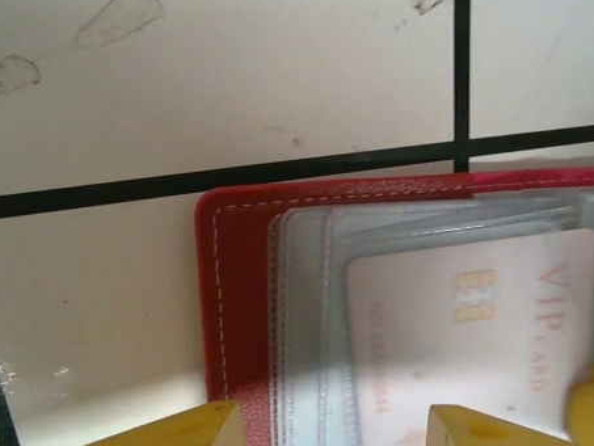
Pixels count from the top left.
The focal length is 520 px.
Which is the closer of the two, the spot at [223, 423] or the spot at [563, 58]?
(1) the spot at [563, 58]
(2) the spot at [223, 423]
2
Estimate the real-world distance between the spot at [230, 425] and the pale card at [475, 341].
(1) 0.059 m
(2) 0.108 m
1
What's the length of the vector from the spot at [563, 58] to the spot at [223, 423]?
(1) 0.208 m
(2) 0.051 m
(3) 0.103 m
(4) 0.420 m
3
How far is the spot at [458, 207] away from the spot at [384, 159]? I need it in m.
0.019 m
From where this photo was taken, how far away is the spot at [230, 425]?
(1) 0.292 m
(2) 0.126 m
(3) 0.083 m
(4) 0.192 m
3
